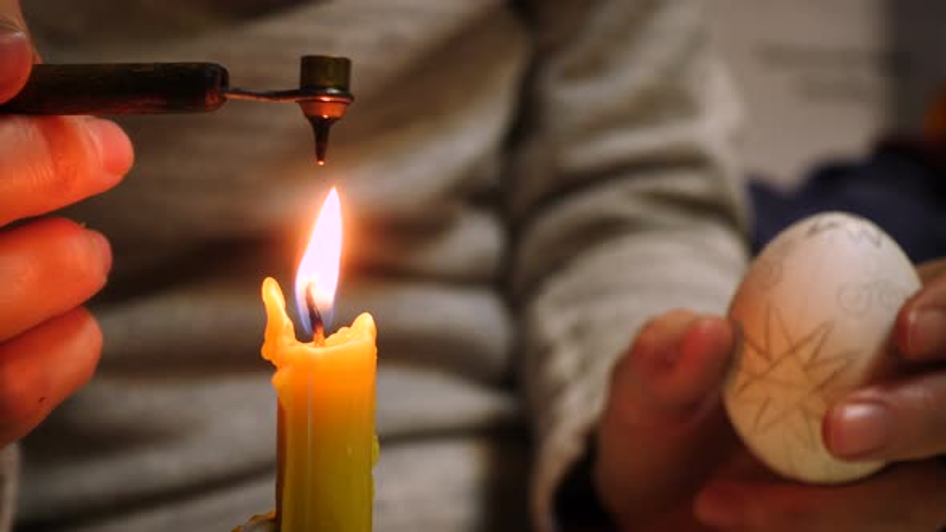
Input: How long is the white egg at 813,338, measured along its longest visible side? Give it in cm.
Output: 5.9 centimeters
Input: Would a 2 centimeters slot accommodate the white egg at 813,338 widthwise? (yes/no)
Output: no
Input: Which is farther out, the white egg at 813,338 or the candle wick?
Output: the white egg
